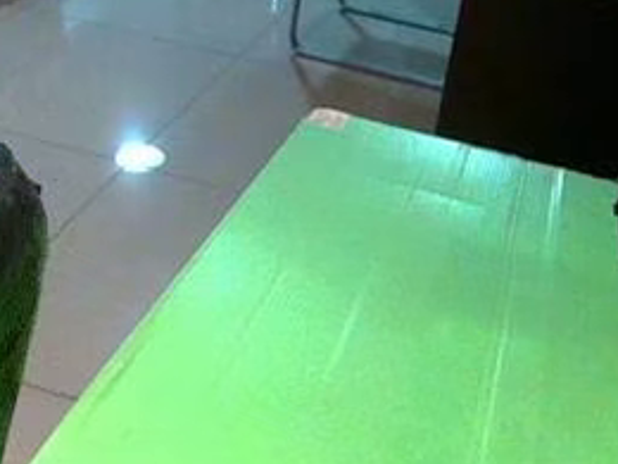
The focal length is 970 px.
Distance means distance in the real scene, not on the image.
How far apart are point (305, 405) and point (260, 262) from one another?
0.10 meters

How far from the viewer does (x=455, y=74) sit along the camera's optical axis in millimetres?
1044

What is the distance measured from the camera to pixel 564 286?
0.49 m

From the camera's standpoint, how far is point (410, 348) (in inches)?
17.00

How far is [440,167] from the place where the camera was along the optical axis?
1.927 feet

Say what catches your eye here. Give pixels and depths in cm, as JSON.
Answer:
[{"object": "green table", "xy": [526, 358], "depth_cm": 43.7}]

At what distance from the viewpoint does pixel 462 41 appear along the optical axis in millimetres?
1022

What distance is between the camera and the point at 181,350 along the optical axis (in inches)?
16.09

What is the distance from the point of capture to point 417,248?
503 millimetres

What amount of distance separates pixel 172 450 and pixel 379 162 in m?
0.27

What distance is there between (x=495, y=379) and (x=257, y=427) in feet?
0.36

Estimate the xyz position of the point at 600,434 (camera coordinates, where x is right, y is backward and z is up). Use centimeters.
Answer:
(11.8, -40.0, -8.1)

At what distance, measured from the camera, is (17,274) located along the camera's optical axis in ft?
0.30

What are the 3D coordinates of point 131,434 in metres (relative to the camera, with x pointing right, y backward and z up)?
(-0.065, -0.363, -0.074)
